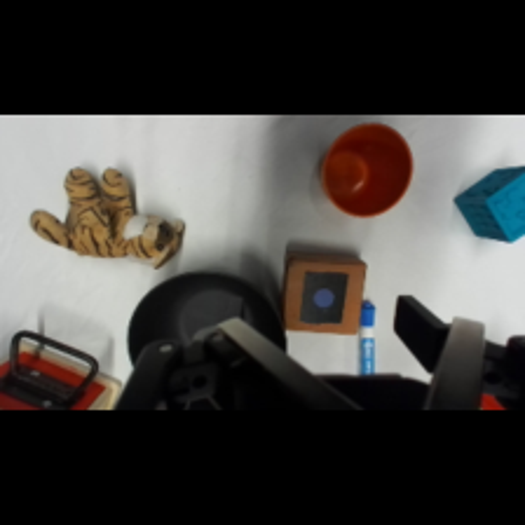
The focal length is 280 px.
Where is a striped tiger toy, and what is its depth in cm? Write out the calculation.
Location: (106, 223)
Edges: (102, 255), (117, 172)
Size in pixels = sqrt((117 - 102)^2 + (255 - 172)^2) = 84 px
Real size: about 9.0 cm
Distance from the camera = focal length * real size / size in pixels = 280 * 9.0 / 84 = 30.0 cm
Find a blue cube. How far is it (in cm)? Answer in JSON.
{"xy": [498, 205], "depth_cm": 28.1}
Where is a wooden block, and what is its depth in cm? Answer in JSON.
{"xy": [324, 294], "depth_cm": 32.2}
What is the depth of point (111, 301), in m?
0.368
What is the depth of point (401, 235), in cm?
34.2
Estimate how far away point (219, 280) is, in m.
0.340
